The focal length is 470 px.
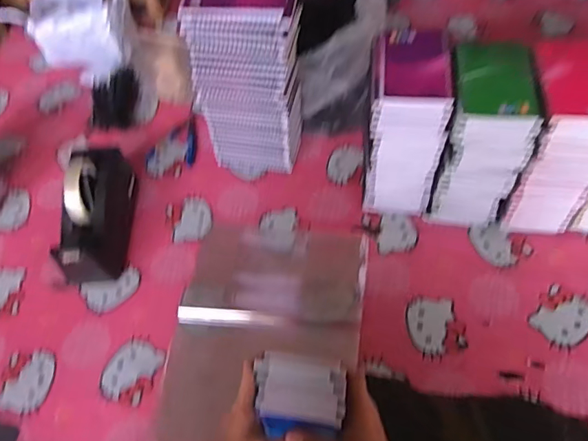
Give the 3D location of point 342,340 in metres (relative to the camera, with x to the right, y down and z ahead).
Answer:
(0.066, 0.163, 0.634)

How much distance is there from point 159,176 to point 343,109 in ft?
1.11

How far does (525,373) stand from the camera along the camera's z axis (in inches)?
23.21

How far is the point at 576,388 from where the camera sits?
0.58 meters

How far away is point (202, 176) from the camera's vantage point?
80.9cm

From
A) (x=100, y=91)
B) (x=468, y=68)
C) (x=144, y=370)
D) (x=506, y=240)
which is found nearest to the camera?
(x=468, y=68)

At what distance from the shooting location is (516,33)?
3.115 feet

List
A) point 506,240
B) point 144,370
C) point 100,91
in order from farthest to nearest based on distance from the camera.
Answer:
point 100,91
point 506,240
point 144,370

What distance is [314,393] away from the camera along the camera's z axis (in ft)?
1.54

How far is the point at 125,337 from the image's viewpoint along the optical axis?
655 mm

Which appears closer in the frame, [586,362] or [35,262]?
[586,362]

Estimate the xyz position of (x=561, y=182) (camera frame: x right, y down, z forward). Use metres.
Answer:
(0.351, -0.049, 0.611)

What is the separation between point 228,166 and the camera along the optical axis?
31.70 inches

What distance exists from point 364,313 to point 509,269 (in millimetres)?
222

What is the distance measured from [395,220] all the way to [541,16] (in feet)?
2.00

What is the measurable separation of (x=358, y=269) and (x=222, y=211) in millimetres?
240

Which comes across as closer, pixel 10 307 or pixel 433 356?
pixel 433 356

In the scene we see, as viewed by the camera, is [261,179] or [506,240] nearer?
[506,240]

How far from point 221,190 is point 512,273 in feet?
1.54

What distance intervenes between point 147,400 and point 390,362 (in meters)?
0.32

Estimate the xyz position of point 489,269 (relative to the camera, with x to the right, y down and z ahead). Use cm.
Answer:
(28.3, 7.1, 67.2)

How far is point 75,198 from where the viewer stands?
656 millimetres

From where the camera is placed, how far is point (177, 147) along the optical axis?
841 mm
